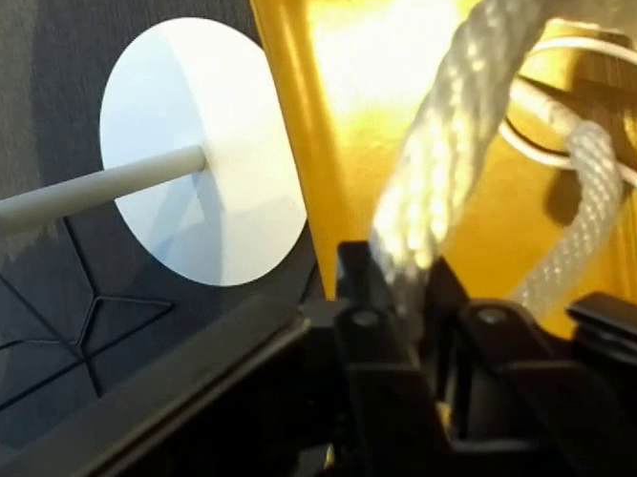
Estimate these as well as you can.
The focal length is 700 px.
Point (35,203) and point (387,138): which of them is farther from the lens?
[a] point (35,203) [b] point (387,138)
[a]
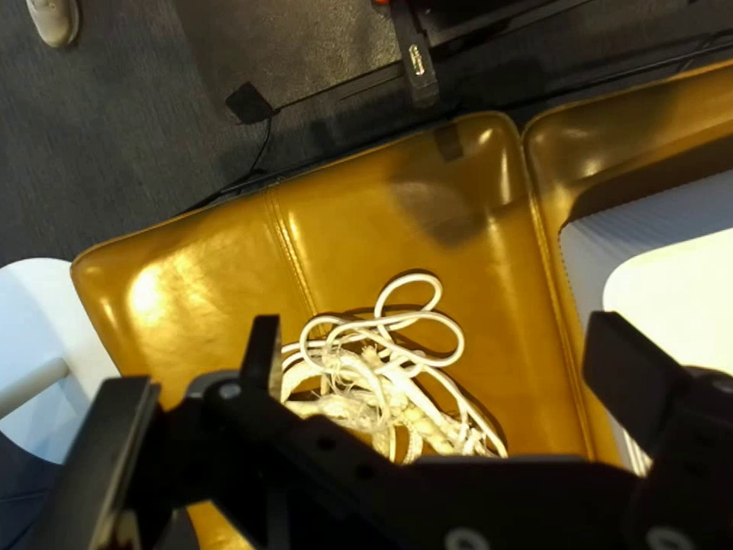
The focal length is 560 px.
Point (671,466) and point (559,305): which of them is farther from the lens?
[a] point (559,305) [b] point (671,466)
[a]
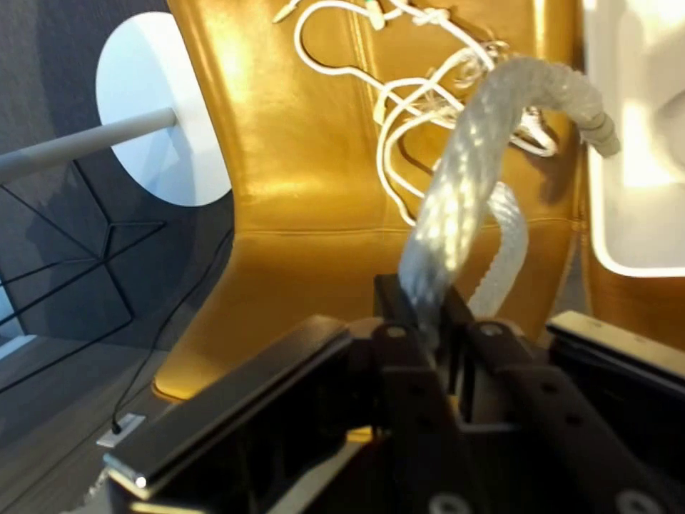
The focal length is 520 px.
Point (98,402) and point (282,55): which of them is farther from the lens?
[a] point (98,402) [b] point (282,55)
[a]
